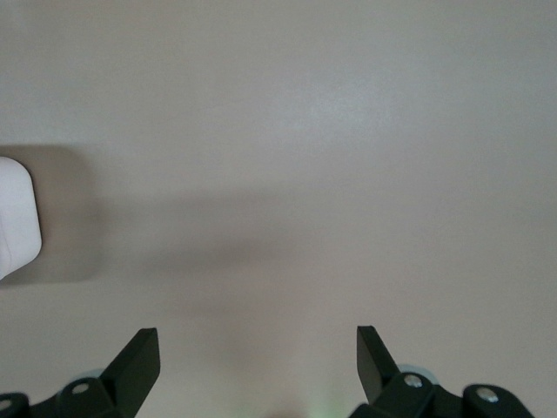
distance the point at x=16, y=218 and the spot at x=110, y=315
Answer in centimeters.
24.2
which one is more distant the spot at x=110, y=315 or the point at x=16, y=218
spot at x=110, y=315
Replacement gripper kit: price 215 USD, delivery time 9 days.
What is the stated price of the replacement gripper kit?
215 USD
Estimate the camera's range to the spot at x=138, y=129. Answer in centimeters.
58.0
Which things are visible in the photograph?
A white object, two black gripper fingers and a plain pale surface
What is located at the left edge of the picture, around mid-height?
A smooth white object with rounded corners, partly out of view
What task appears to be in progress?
Unclear; the open gripper is not holding anything
